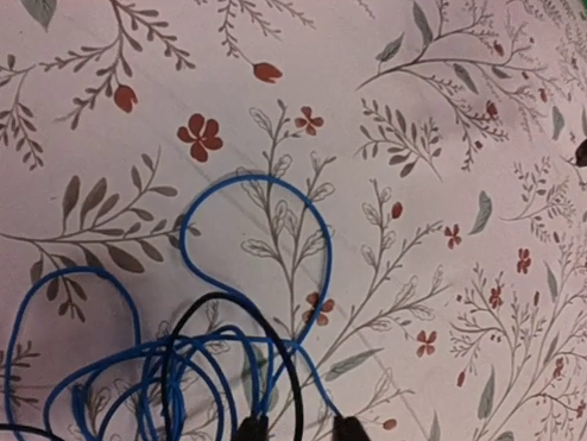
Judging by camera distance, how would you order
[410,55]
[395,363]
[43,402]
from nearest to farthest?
[43,402] → [395,363] → [410,55]

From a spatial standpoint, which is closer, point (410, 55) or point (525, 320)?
point (410, 55)

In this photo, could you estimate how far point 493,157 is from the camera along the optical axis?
0.699 feet

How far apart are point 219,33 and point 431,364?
17.6 centimetres

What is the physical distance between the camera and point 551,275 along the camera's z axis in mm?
234

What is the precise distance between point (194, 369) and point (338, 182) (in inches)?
3.61

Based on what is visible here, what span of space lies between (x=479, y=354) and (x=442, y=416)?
4.0 cm

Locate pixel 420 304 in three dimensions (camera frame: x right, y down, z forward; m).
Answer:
(0.059, 0.039, 0.179)

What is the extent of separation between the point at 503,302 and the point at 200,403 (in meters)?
0.172

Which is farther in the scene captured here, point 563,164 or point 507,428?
point 563,164

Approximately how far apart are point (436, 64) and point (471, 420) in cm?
19.6

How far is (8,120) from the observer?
0.112 metres

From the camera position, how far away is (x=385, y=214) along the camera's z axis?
0.174m

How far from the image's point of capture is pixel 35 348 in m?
0.110

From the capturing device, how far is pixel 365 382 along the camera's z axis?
163mm

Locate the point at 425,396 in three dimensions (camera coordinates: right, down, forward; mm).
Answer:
(64, 85, 177)

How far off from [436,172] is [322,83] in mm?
72

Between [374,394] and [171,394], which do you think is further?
[374,394]

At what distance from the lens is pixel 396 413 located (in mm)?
168

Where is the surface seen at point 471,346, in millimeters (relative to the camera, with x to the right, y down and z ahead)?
(94, 66, 193)

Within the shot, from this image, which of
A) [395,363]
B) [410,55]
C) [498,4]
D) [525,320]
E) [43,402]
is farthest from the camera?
[498,4]

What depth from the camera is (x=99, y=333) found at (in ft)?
0.396

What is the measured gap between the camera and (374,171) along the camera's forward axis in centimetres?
17.4
